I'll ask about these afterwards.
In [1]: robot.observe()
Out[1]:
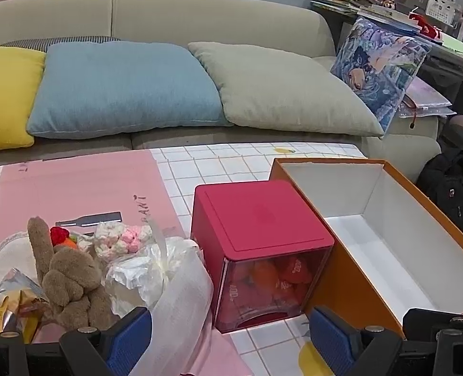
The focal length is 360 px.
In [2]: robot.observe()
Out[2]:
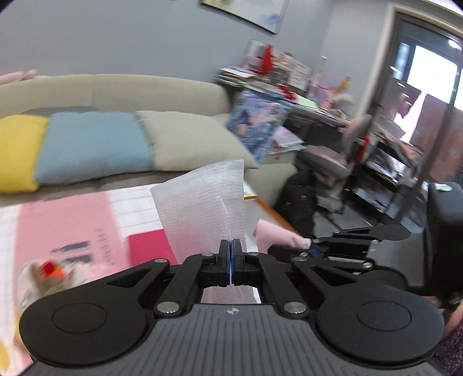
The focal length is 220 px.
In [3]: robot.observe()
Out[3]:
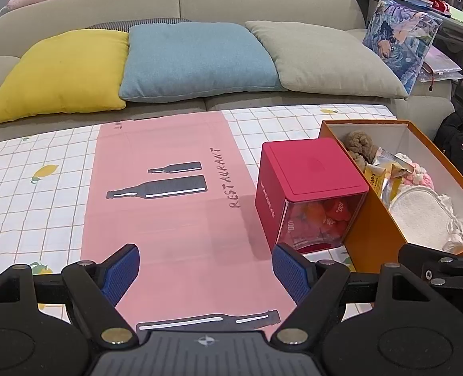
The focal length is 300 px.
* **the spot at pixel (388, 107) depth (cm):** 88
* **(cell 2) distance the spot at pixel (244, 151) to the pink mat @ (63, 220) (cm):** 70
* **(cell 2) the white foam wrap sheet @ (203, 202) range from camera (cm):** 15
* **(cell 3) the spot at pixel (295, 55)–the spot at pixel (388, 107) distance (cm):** 38
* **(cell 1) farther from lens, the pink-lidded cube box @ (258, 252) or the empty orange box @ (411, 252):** empty orange box
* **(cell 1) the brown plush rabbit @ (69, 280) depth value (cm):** 27
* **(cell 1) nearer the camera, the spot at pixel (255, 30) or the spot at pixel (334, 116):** spot at pixel (334, 116)
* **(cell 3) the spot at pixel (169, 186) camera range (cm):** 51
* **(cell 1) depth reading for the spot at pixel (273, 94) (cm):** 79
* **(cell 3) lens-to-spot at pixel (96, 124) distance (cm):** 67
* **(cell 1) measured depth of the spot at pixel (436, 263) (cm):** 44
